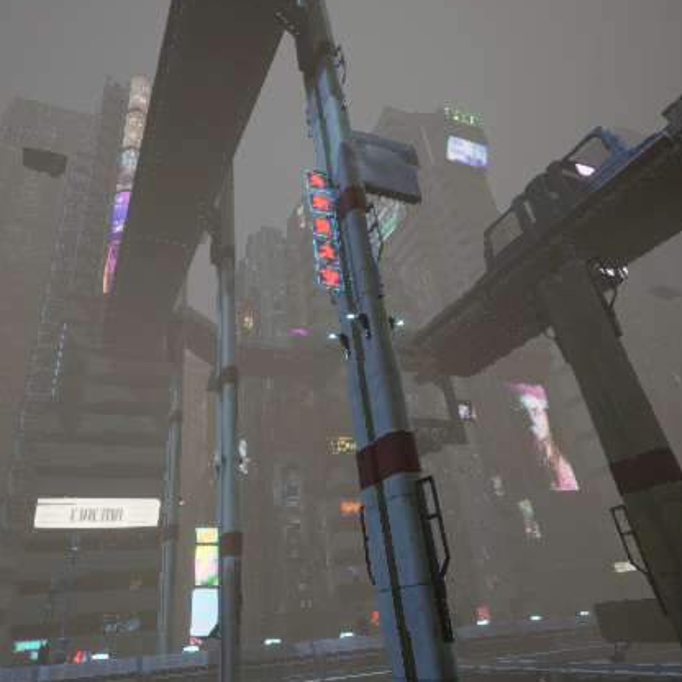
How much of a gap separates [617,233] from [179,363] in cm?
3469

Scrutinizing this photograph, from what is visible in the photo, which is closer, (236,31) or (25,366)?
(236,31)

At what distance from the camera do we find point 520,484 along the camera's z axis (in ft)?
231

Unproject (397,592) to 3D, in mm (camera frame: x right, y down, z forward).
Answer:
(1311, 6202, 13908)

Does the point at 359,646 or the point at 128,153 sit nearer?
the point at 359,646

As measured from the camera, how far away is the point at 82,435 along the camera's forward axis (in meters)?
48.0

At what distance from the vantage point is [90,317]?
52881 millimetres

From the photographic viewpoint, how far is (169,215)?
3678 cm

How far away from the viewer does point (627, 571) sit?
87402 mm

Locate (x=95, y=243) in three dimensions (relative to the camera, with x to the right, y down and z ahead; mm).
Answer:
(-28299, -11281, 56939)

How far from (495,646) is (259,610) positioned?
22.2m

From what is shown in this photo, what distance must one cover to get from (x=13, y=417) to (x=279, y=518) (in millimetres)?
43427

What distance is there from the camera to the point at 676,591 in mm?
18565

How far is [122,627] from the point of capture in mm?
44107

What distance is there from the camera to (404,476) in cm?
1408

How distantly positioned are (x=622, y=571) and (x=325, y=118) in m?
90.7

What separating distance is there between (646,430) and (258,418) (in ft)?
142

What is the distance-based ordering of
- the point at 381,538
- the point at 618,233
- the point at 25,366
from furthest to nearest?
the point at 25,366, the point at 618,233, the point at 381,538

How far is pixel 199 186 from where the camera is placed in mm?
34617

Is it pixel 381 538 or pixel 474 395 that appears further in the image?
pixel 474 395

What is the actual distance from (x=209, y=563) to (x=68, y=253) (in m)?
50.4

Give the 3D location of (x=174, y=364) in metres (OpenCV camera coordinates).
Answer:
(-15.20, 2.04, 46.43)

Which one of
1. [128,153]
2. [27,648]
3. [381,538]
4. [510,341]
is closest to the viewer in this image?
[381,538]
